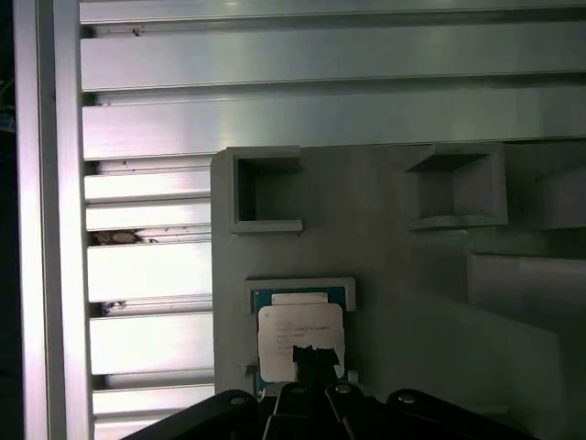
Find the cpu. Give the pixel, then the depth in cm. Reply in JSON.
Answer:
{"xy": [298, 327], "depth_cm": 18.2}

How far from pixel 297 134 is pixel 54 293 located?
16.3 centimetres

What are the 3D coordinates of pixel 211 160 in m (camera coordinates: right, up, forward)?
(-0.045, 0.035, 0.202)

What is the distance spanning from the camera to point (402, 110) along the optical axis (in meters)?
0.209

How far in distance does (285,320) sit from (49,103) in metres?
0.181

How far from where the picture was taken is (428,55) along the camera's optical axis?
8.32 inches

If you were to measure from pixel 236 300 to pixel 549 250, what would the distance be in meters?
0.179

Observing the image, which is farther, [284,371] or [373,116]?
[373,116]

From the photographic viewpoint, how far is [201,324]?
201 mm

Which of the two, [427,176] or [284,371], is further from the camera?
[427,176]

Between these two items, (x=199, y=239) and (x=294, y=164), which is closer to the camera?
(x=294, y=164)

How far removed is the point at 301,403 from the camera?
0.101m

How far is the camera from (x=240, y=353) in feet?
0.638

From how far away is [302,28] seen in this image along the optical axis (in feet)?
0.692

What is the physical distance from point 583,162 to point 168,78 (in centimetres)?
24.5

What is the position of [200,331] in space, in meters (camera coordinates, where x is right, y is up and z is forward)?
(-0.052, -0.059, 0.201)

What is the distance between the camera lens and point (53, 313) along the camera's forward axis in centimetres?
20.0

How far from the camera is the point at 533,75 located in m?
0.214
